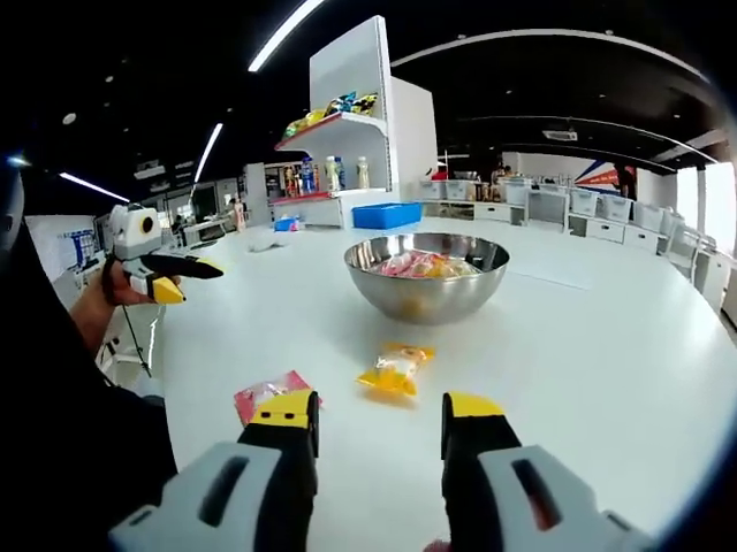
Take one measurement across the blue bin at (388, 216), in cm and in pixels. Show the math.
Actual size ≈ 32.1 cm
Edge pixels: (352, 216), (422, 216)
Size in the image = 422 - 352 = 70 px
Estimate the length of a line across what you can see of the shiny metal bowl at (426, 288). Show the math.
Actual size ≈ 15.6 cm
Edge pixels: (351, 278), (501, 278)
Size in the image = 501 - 351 = 150 px
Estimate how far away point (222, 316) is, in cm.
34.6
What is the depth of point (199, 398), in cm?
17.7
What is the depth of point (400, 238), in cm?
37.9
